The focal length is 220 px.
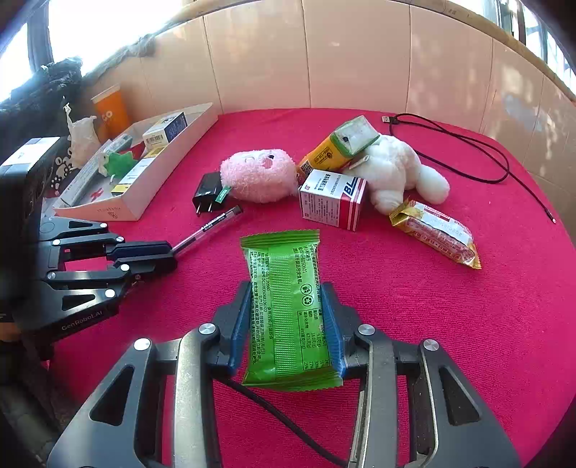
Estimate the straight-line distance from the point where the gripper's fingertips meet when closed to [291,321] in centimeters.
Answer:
2.4

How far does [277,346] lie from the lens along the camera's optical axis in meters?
0.099

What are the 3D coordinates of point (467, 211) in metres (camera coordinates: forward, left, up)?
(0.175, -0.193, 0.025)

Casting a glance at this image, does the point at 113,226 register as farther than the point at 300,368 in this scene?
Yes

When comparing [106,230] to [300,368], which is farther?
[106,230]

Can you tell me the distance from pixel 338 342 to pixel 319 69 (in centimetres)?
43.8

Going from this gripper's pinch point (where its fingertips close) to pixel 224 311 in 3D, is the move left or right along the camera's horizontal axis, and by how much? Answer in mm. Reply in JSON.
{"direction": "left", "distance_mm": 28}

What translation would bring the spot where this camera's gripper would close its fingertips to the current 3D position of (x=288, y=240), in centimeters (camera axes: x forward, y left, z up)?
(0.4, -0.1, 3.4)

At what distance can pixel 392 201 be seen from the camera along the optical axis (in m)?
0.165

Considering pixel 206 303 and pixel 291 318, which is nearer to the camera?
pixel 291 318

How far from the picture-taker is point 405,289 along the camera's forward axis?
138mm

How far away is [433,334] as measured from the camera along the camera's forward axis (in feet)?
0.369

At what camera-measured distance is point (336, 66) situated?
320mm

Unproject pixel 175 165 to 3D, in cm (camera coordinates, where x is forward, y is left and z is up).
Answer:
(29.3, 16.4, 10.5)

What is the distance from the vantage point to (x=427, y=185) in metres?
0.175

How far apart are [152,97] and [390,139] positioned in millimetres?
565

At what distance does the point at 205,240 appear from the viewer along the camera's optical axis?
19.2 cm

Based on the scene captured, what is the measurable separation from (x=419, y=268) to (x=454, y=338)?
0.062 m

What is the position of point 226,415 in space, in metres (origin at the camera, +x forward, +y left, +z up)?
(0.097, 0.035, -0.108)

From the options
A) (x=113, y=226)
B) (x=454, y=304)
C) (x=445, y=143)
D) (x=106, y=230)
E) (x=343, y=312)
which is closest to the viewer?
(x=343, y=312)

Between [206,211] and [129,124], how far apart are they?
0.491 m

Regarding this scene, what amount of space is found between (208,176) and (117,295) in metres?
0.156

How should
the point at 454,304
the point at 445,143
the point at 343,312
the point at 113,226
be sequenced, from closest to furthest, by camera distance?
the point at 343,312 → the point at 454,304 → the point at 113,226 → the point at 445,143

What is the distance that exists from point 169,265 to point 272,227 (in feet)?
0.313

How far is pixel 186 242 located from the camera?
0.607 ft

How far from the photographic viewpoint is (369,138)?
0.168 metres

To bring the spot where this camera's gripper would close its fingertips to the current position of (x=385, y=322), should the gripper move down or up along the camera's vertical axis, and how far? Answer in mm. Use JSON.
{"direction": "down", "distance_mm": 20}
